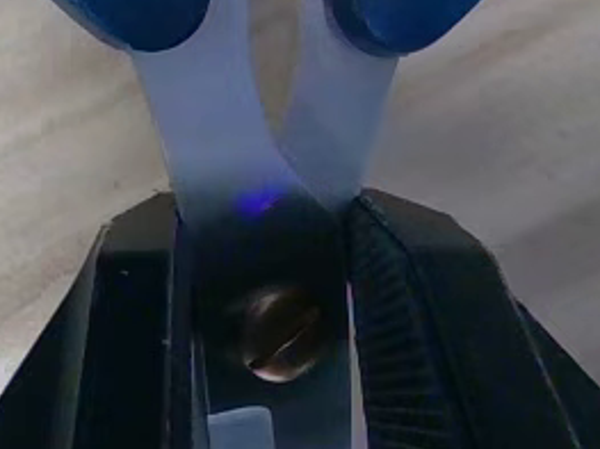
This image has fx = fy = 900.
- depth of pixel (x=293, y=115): 0.092 m.
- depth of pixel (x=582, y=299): 0.156 m.
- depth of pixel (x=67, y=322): 0.074 m.
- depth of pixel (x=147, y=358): 0.069 m.
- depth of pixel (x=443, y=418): 0.069 m.
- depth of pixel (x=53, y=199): 0.145 m.
